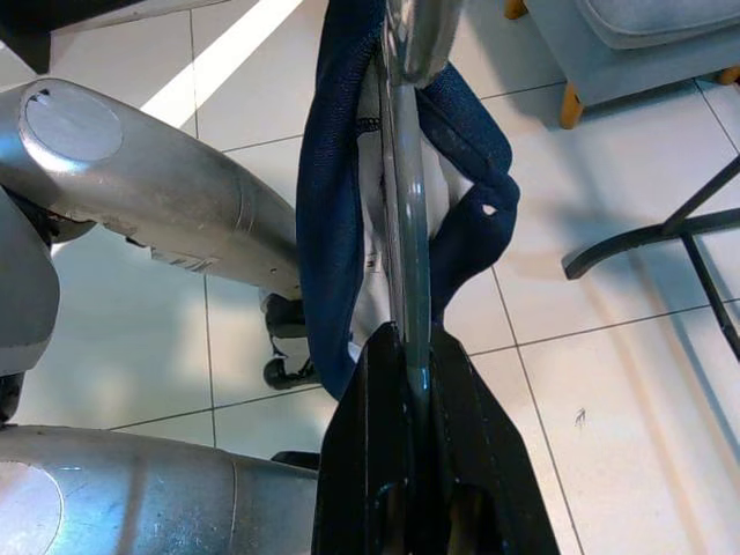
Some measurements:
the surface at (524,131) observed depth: 96.4 centimetres.
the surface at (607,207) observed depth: 88.0 centimetres.
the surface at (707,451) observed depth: 71.4 centimetres.
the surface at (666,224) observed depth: 70.2 centimetres.
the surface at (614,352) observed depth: 78.9 centimetres.
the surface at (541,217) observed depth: 89.4 centimetres.
